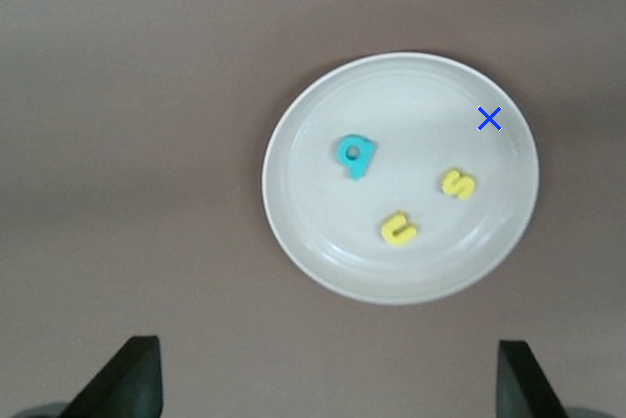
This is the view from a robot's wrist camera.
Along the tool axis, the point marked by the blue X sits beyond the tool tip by 25.4 centimetres.
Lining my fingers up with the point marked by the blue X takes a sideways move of 9.7 centimetres to the right.
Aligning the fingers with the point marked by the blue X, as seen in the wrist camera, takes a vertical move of 4.9 centimetres up.
